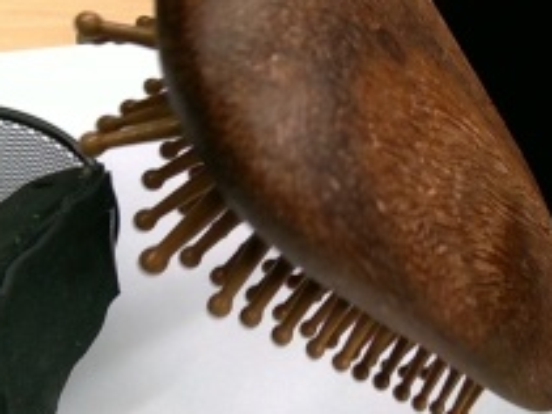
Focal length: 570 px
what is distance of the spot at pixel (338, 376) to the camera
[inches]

14.5 in

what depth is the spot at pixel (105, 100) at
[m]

0.396 m

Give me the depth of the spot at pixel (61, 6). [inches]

18.1 in

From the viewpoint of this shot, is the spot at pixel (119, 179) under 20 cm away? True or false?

False

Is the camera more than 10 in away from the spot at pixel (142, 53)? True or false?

True

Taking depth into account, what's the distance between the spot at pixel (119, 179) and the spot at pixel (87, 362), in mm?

120 mm

